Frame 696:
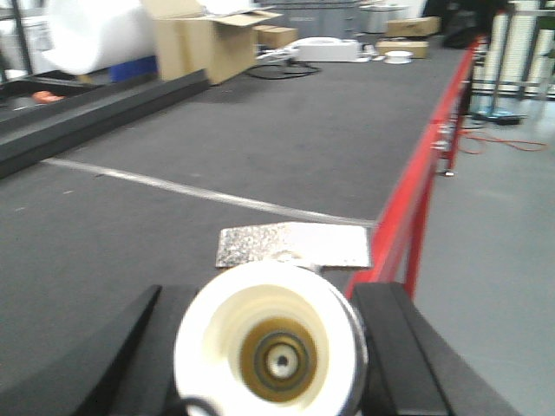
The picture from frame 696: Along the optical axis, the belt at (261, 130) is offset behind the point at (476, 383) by 1168 millimeters.
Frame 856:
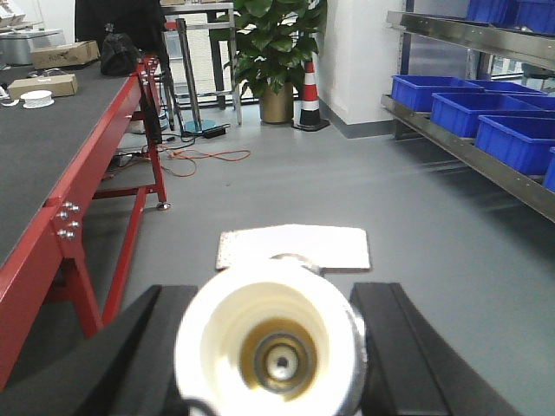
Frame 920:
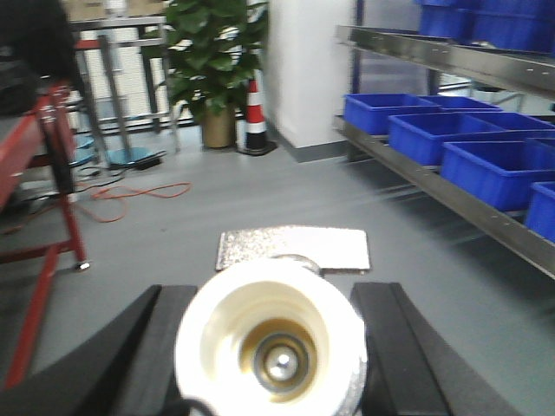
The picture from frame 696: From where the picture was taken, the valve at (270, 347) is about 109 millimeters away.
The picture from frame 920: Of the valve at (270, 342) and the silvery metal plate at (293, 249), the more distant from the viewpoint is the silvery metal plate.
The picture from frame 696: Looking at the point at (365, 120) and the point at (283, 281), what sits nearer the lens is the point at (283, 281).
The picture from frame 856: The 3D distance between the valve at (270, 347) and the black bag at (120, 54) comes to 1981 millimeters.
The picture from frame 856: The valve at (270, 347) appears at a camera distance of 104 millimeters.
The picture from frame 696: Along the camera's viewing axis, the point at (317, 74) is 1836 millimeters out.
